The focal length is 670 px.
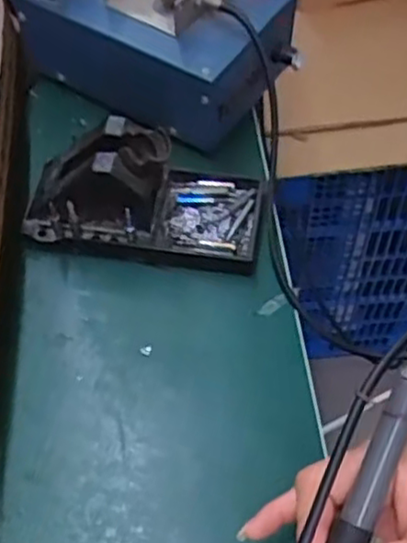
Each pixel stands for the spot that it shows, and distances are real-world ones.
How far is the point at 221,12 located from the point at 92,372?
259 millimetres

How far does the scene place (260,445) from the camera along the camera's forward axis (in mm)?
391

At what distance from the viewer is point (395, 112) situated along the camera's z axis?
38.32 inches

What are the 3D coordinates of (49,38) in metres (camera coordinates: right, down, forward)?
(-0.116, -0.170, 0.529)

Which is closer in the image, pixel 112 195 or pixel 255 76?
pixel 112 195

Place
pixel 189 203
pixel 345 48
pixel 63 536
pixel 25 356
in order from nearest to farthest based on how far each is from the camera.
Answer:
pixel 63 536, pixel 25 356, pixel 189 203, pixel 345 48

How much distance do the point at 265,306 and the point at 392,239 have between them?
0.594 meters

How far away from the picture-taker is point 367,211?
0.937 metres

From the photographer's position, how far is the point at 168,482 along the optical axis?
374 millimetres

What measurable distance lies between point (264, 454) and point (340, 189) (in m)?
0.563

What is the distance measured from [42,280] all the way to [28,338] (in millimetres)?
46

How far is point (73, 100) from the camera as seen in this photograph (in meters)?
0.555

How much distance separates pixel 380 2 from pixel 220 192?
0.518m

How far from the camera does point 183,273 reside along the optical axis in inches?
18.11

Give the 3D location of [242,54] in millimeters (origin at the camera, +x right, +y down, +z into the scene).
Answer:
(25, -140, 476)

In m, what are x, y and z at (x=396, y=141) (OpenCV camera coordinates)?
(0.207, -0.136, 0.772)

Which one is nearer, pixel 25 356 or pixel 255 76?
pixel 25 356

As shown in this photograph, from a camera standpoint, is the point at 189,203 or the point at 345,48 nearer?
the point at 189,203

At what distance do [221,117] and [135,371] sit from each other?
19.5cm

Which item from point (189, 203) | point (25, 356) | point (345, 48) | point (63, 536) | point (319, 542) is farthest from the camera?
point (345, 48)

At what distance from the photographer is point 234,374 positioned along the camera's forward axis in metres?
0.419

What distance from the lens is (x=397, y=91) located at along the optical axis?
94.7 cm

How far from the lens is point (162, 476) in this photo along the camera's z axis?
0.376 meters
